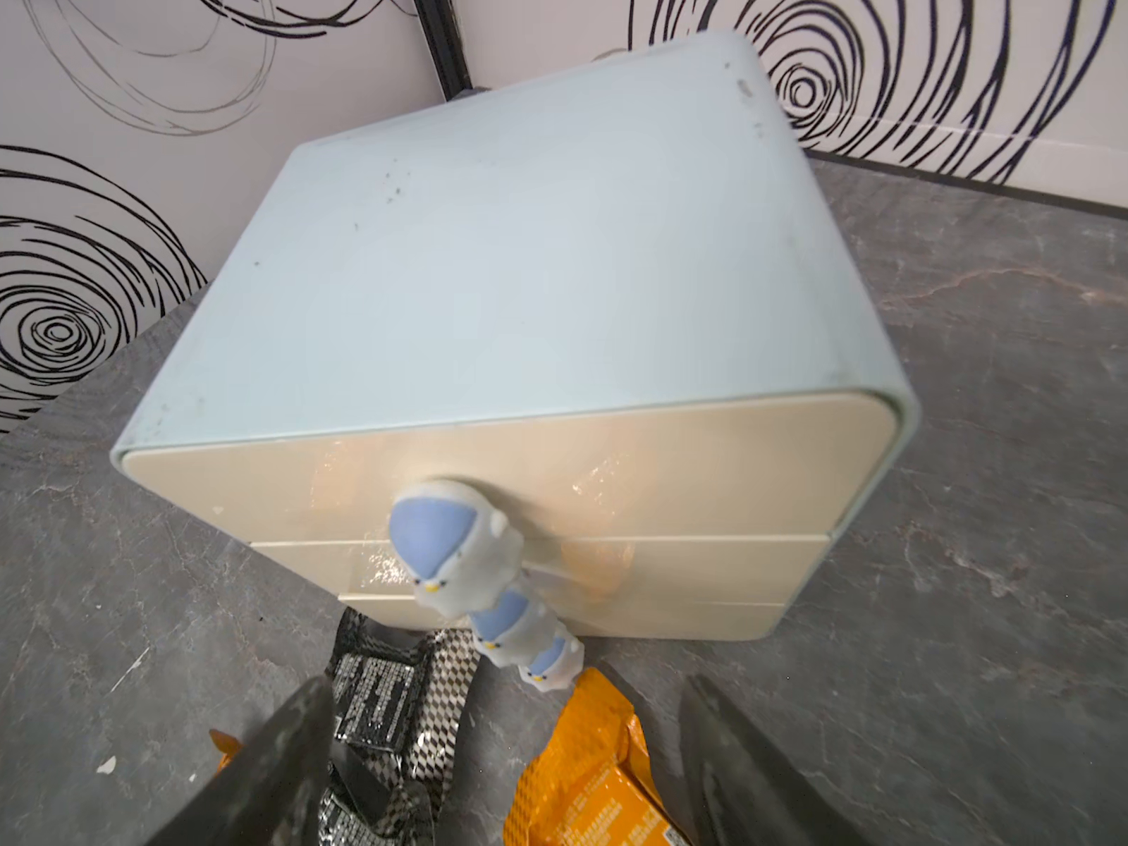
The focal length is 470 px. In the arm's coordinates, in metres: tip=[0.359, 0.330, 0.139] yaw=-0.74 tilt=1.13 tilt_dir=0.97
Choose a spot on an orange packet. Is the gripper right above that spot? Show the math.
Orange packet: pixel (585, 800)
Spot straight below the gripper: (590, 745)
Gap right in the picture ≈ -0.004 m
Gap up in the picture ≈ -0.015 m
Picture right, in the arm's axes = (cos(yaw), sin(yaw)) = (cos(-0.74), sin(-0.74)) = (0.738, -0.674)
Picture up, in the arm's axes = (-sin(yaw), cos(yaw)) = (0.674, 0.738)
Move = gap right * picture right + gap up * picture up = -0.004 * (0.738, -0.674) + (-0.015) * (0.674, 0.738) = (-0.013, -0.008) m
New position = tip + move = (0.359, 0.330) + (-0.013, -0.008) = (0.346, 0.322) m
Distance to move = sqrt((-0.013)^2 + (-0.008)^2) = 0.015 m
Lined up (within 0.02 m)? 0.015 < 0.02, so yes
